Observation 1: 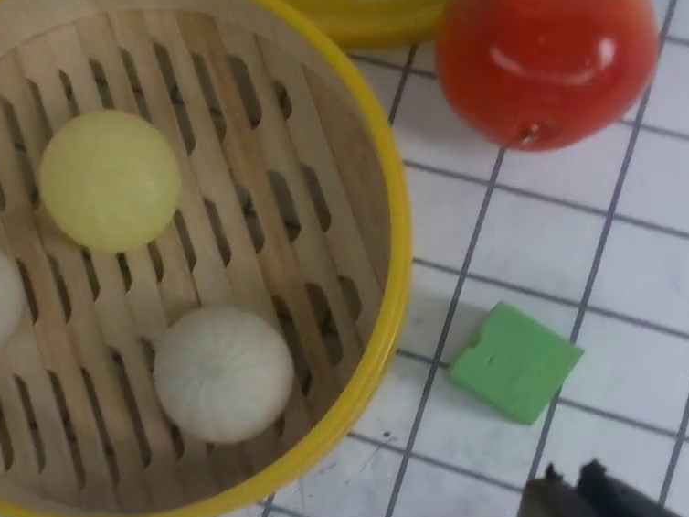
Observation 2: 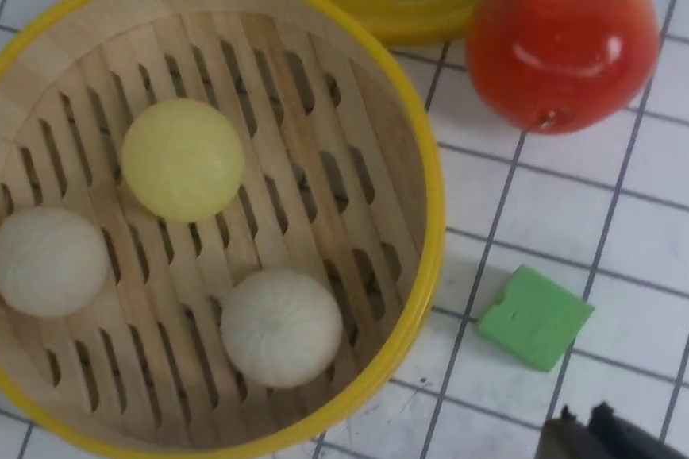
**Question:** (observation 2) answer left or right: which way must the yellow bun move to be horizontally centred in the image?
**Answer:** right

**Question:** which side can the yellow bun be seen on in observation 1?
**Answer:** left

